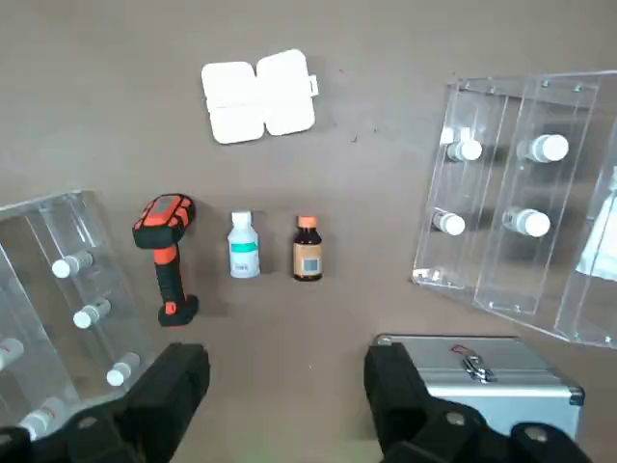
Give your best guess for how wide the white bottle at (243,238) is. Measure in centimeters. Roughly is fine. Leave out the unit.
4
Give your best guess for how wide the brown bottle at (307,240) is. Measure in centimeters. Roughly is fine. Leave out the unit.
4
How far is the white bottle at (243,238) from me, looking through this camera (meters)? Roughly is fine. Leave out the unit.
0.56
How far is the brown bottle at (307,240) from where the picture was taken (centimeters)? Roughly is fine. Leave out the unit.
56
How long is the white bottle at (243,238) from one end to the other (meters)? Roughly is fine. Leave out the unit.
0.10
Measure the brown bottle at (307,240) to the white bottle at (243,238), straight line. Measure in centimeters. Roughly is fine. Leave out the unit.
9
